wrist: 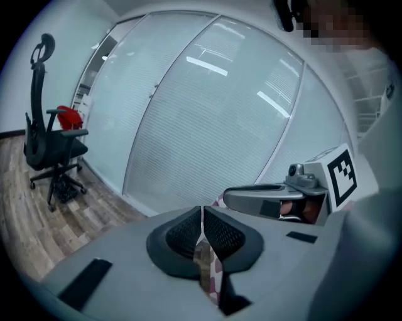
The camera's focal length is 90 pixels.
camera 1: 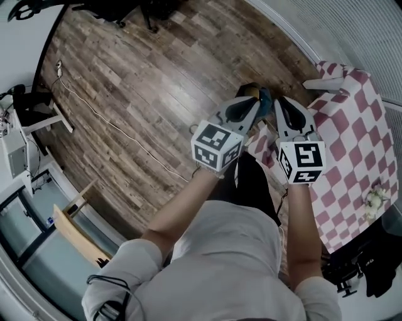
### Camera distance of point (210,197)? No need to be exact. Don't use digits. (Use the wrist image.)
Seventy-six centimetres.

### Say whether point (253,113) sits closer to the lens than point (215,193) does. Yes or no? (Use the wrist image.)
Yes.

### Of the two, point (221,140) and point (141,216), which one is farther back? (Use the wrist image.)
Point (141,216).

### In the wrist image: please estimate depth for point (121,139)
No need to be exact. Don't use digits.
Sixty-nine centimetres.

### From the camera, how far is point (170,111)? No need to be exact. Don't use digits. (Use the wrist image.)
Sixty-three centimetres.

